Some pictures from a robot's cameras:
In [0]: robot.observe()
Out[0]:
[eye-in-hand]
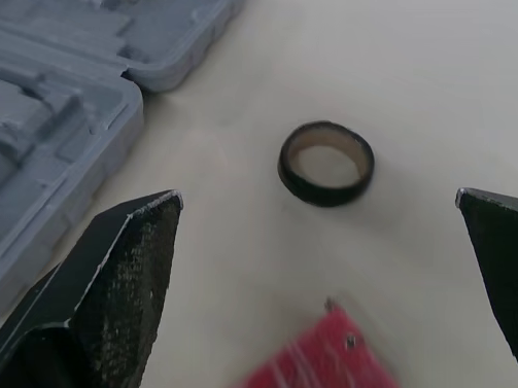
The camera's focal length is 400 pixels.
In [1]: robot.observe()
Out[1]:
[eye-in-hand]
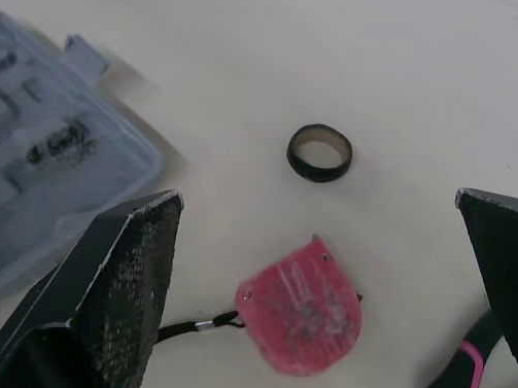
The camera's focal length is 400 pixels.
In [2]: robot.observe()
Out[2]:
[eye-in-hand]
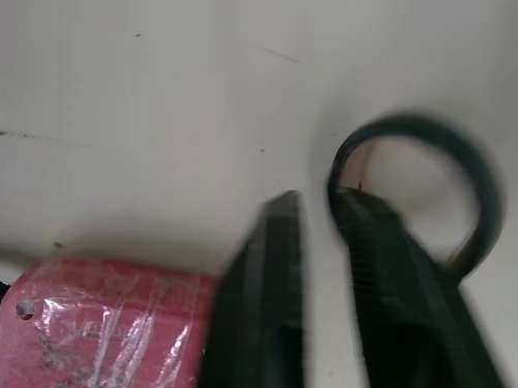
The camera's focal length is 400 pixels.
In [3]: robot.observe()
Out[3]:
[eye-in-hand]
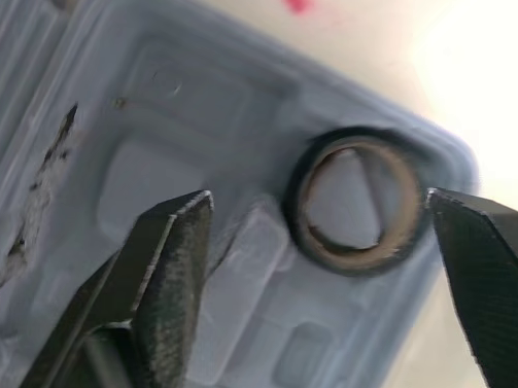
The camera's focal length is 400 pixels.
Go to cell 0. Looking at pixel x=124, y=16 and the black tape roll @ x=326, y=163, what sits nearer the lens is the black tape roll @ x=326, y=163.
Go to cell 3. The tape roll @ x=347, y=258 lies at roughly 0.116 m from the camera.
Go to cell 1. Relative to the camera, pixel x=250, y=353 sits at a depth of 0.196 m.
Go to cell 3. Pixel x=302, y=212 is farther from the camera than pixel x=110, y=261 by 0.049 m.
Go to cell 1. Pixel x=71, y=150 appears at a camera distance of 0.254 m.
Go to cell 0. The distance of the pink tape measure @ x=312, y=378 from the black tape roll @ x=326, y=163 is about 0.100 m.
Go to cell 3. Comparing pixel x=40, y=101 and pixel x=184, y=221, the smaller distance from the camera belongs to pixel x=184, y=221.
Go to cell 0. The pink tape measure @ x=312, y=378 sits 0.128 m from the camera.
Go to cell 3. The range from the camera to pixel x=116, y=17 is 0.104 m.
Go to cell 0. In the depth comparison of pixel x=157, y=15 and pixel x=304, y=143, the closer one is pixel x=304, y=143.
